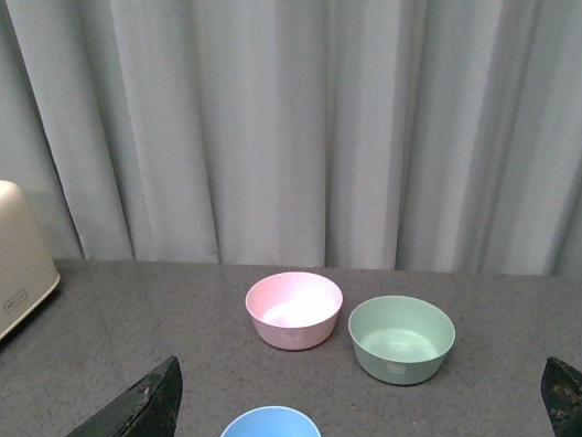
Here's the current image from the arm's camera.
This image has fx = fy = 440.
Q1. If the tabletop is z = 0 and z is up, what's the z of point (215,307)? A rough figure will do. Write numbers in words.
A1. zero millimetres

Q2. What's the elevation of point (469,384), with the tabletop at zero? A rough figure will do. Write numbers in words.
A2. zero millimetres

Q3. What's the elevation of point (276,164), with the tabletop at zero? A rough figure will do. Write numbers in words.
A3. one hundred seventy-one millimetres

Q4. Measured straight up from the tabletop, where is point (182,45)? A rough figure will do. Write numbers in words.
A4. three hundred twenty-two millimetres

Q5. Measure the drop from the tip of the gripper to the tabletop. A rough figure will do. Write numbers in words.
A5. two hundred eighty-three millimetres

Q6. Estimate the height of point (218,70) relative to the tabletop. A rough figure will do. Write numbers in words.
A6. two hundred ninety-one millimetres

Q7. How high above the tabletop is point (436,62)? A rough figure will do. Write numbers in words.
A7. three hundred three millimetres

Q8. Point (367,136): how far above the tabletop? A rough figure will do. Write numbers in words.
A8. two hundred nine millimetres

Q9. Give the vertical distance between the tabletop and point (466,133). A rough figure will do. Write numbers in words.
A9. two hundred fifteen millimetres

